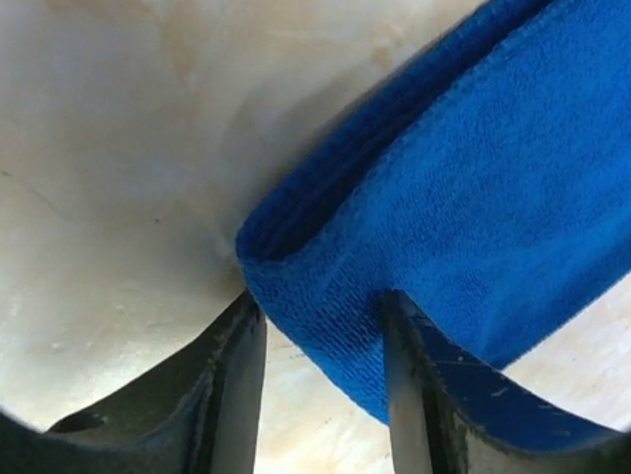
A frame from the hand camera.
the surface at (495, 73) depth value ... 14.1 cm.
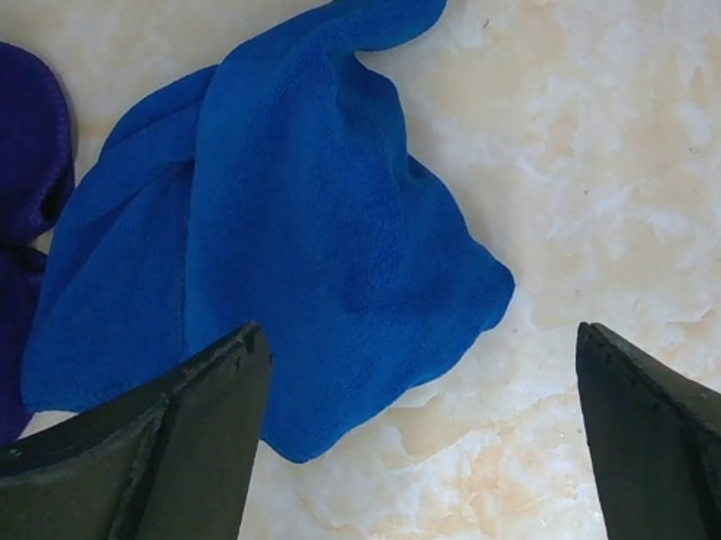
the surface at (49, 104) depth value ... 31.5 cm.
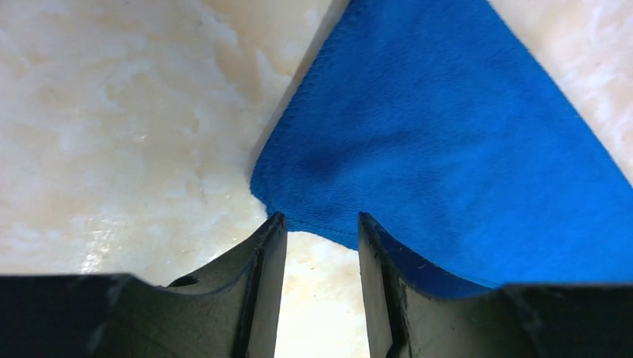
the surface at (591, 156) depth value ... 24.2 cm.
